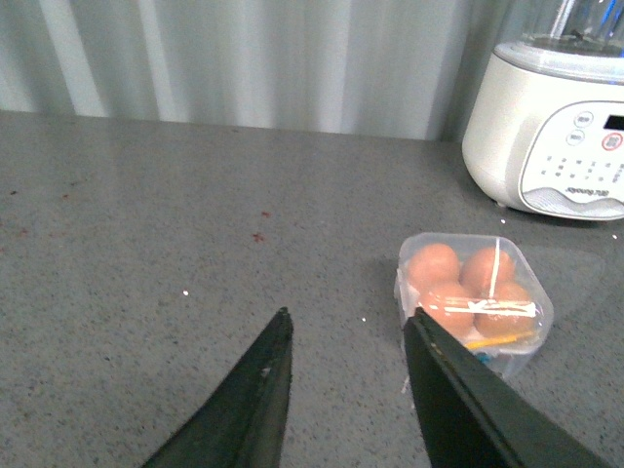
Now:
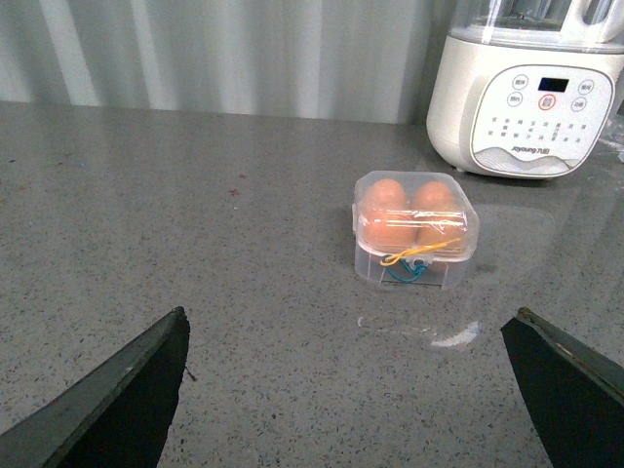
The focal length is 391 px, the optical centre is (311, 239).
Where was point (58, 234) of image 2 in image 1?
[66, 298]
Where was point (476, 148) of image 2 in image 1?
[525, 188]
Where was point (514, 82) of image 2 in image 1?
[576, 119]
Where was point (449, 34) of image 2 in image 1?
[496, 54]
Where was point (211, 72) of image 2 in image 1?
[226, 82]
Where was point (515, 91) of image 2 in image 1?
[576, 128]
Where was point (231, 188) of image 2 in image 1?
[254, 231]
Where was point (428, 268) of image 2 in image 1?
[491, 361]
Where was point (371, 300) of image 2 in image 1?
hidden
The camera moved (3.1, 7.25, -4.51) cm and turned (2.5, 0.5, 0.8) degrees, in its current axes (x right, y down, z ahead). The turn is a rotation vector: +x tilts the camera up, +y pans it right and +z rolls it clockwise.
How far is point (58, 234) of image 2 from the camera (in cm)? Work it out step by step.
Match in image 1: (66, 298)
Lens distortion: small
With the camera's turn undone = (66, 298) rotated by (-2.5, -0.5, -0.8) degrees = (60, 319)
Disparity in y = 319 - 234 = 85 px
Pixels from centre = 319 - 239 = 80 px
Depth = (focal length * move down - pixels from centre * move ahead) / disparity = (391 * 7.25 - 80 * (-4.51)) / 85 = (2834.75 - (-360.8)) / 85 = 3195.55 / 85 = 37.6 cm
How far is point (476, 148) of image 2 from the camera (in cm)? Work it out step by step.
Match in image 1: (525, 188)
Lens distortion: small
With the camera's turn undone = (525, 188) rotated by (-2.5, -0.5, -0.8) degrees = (519, 203)
Disparity in y = 203 - 148 = 55 px
Pixels from centre = 203 - 239 = -36 px
Depth = (focal length * move down - pixels from centre * move ahead) / disparity = (391 * 7.25 - (-36) * (-4.51)) / 55 = (2834.75 - 162.36) / 55 = 2672.39 / 55 = 48.6 cm
